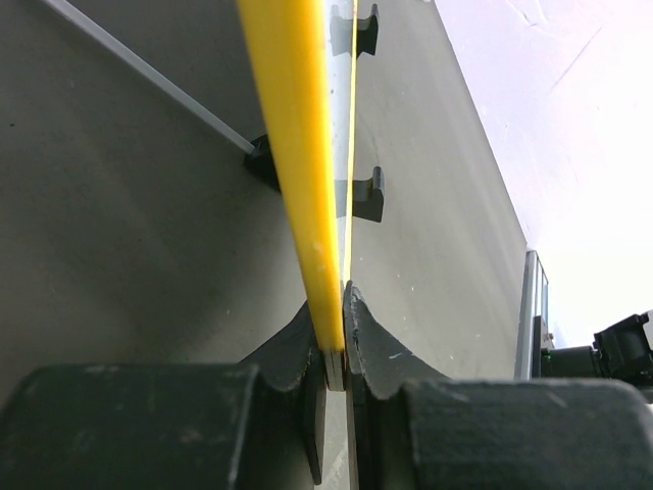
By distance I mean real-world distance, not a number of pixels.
**Please estimate how far the point at (253, 168) lies from the point at (279, 342). Round it. Answer in a sentence.**
The distance separating the point at (253, 168) and the point at (279, 342) is roughly 11 centimetres.

**Of the two, the point at (3, 167) and the point at (490, 165), which is closest to the camera? Answer in a sentence.**
Between the point at (3, 167) and the point at (490, 165), the one closer to the camera is the point at (3, 167).

**So how far is the point at (114, 298) from the point at (3, 167)? Round it. Answer in a sentence.**
The point at (114, 298) and the point at (3, 167) sit about 4 centimetres from each other.

**the depth at the point at (279, 342)? Round it. Answer in a sentence.**
From the lens, the point at (279, 342) is about 9 centimetres away.

**In this image, which is closer: the point at (114, 298) or the point at (322, 280)? Answer in a sentence.**
Of the point at (114, 298) and the point at (322, 280), the shallower in depth is the point at (322, 280).

**For this image, is the camera closer to the point at (381, 357) or not, when compared with the point at (253, 168)? (yes/no)**
Yes

